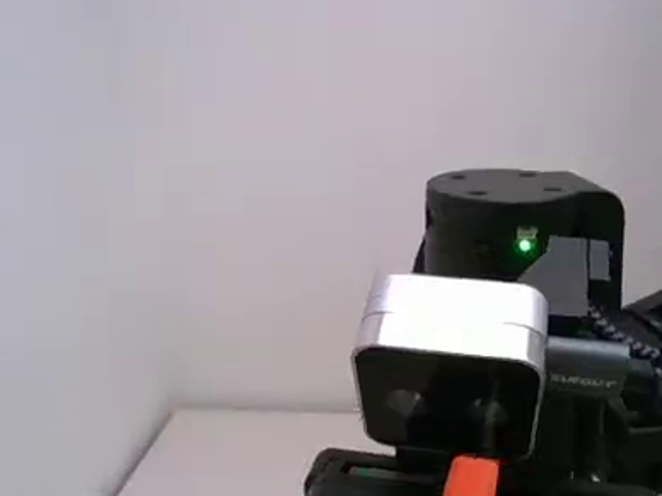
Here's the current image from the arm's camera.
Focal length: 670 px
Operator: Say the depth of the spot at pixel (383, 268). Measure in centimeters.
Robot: Looks like 91 cm.
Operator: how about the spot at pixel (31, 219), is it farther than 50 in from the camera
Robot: no
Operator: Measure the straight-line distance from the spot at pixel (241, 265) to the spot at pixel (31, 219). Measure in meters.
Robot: Estimated: 0.29 m.
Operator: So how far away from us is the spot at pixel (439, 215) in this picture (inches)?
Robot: 9 in, roughly.
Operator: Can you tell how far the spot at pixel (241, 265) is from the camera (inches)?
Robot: Estimated at 37 in.
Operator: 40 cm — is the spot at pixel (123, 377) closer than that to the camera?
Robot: no
